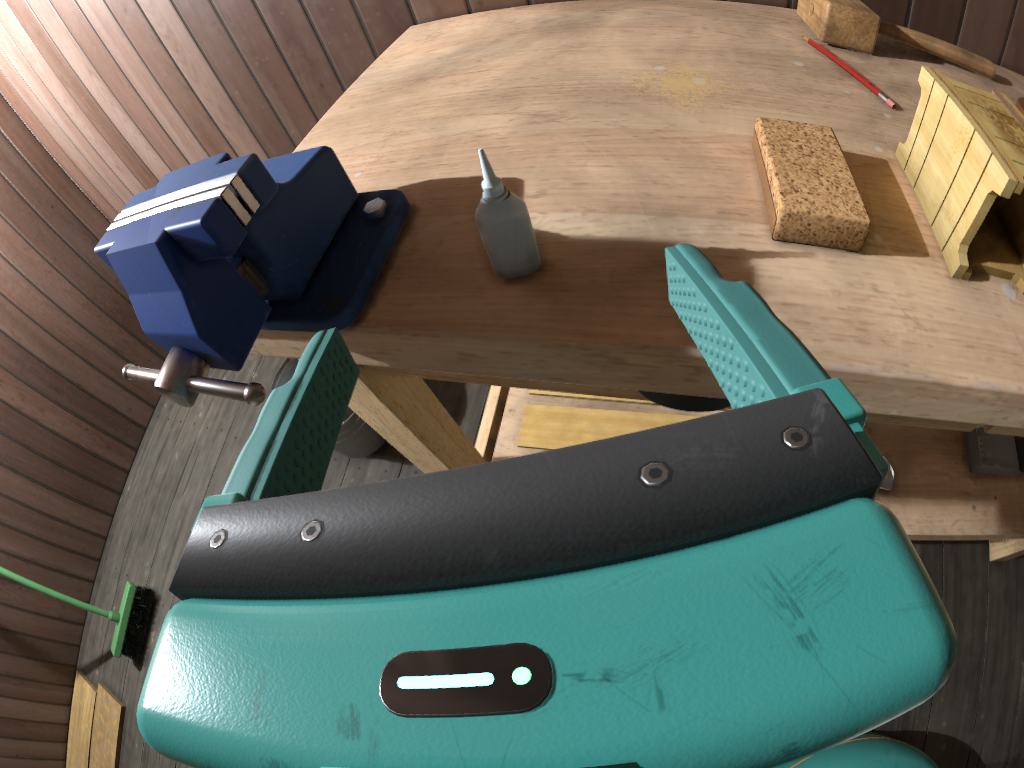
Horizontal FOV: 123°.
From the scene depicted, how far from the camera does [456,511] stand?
0.063m

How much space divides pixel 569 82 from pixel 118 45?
1106 millimetres

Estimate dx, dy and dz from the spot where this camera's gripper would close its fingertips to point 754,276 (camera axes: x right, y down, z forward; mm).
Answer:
(144, -39, 97)

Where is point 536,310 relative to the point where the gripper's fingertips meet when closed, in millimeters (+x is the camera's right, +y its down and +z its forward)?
(17, -18, 117)

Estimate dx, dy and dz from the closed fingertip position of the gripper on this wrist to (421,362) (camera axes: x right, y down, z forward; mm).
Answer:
(-57, 9, 163)

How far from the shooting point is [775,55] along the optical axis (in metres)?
0.376

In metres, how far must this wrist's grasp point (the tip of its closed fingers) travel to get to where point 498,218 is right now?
0.111

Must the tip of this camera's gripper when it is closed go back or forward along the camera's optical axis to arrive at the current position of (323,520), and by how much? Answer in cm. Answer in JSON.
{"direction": "back", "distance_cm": 8.4}

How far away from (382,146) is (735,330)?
415 millimetres

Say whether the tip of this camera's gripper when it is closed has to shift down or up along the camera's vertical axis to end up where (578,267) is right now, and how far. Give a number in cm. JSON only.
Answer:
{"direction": "up", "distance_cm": 4.6}

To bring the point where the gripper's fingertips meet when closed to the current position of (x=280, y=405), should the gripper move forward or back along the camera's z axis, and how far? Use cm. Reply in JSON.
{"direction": "back", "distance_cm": 3.1}

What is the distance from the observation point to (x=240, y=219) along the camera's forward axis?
204 millimetres

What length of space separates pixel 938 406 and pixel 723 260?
16.8 centimetres

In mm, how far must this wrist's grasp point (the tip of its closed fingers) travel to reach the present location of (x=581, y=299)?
124

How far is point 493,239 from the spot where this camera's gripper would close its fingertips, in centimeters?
11.8

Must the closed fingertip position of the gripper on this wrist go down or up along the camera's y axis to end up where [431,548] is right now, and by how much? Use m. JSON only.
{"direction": "down", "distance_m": 0.045}

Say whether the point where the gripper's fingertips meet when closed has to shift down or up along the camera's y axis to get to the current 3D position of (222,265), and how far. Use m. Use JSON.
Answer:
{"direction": "up", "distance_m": 0.044}

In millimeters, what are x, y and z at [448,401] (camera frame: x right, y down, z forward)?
(-174, 48, 1298)

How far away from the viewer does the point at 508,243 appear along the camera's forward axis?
0.257 meters

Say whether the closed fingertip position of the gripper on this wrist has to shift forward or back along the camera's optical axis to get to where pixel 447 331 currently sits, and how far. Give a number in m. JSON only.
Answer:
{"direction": "forward", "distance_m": 0.125}
